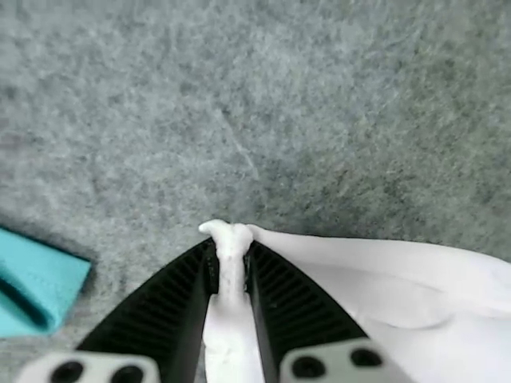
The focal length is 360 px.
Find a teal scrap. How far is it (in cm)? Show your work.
Position in the image: (32, 291)
Opposite edges: (45, 244), (45, 334)
Apparent size = 334 - 244 = 90 px
Physical size ≈ 3.0 cm
Distance from the camera = focal length · physical size / apparent size = 360 · 3.0 / 90 = 12.0 cm
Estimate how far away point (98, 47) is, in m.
0.103
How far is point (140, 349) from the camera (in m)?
0.080
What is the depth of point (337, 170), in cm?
11.8
